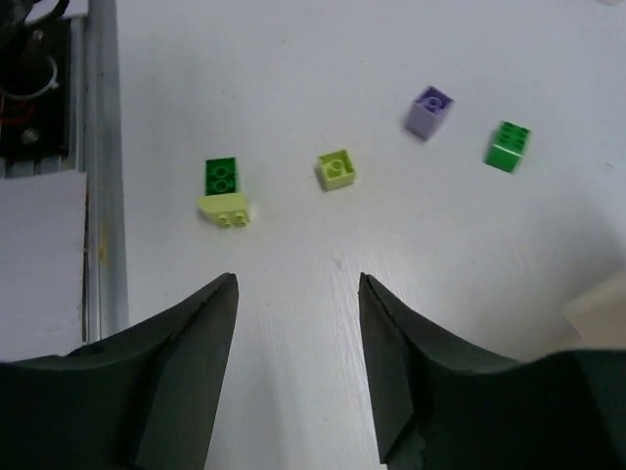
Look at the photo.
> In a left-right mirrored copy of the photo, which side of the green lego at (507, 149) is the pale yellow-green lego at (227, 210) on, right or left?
Right
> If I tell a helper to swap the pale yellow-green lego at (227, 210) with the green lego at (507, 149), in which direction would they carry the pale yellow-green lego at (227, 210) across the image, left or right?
Right
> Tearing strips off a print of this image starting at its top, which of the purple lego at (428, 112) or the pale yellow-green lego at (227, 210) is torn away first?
The purple lego
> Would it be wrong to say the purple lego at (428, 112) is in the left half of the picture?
Yes
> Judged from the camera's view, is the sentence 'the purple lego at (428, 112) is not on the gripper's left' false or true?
True
